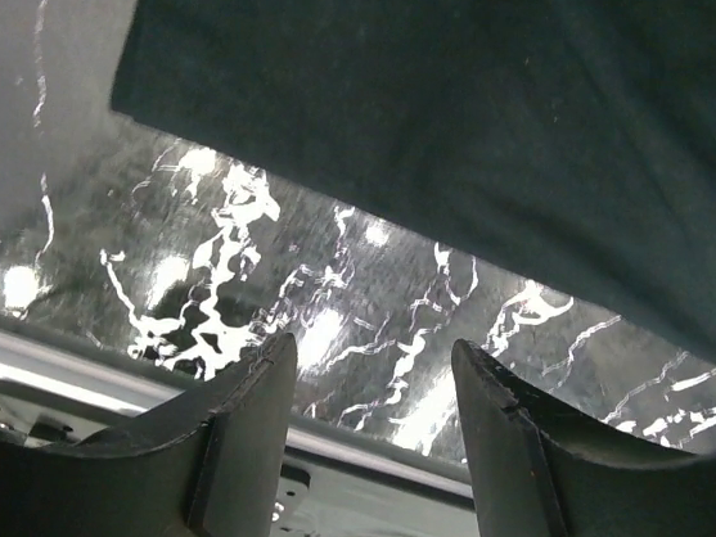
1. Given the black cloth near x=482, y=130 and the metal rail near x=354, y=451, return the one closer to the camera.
the black cloth
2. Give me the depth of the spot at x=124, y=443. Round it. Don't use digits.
seven centimetres
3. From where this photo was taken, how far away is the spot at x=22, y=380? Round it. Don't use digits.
twenty-nine centimetres
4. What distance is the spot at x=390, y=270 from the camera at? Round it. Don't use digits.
twenty-three centimetres
